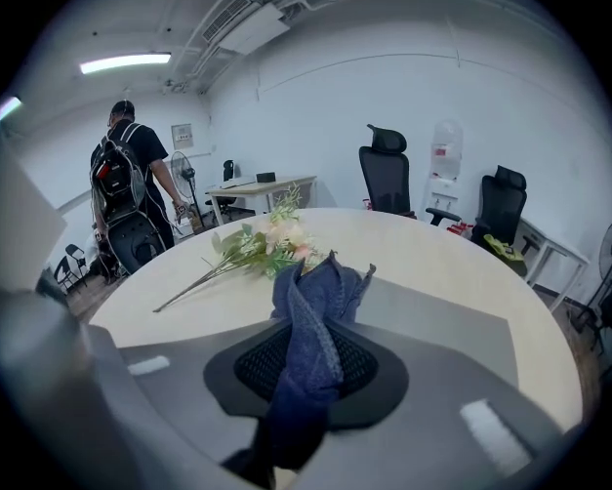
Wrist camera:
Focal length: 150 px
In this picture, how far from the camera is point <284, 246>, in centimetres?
The camera is 23cm from point <284, 246>.
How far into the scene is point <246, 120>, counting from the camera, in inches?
Its depth is about 80in.
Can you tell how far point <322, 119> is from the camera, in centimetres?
147cm, roughly.
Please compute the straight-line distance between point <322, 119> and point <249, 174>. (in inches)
That's roughly 67in.
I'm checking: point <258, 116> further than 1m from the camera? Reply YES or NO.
YES
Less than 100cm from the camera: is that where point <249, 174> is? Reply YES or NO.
NO
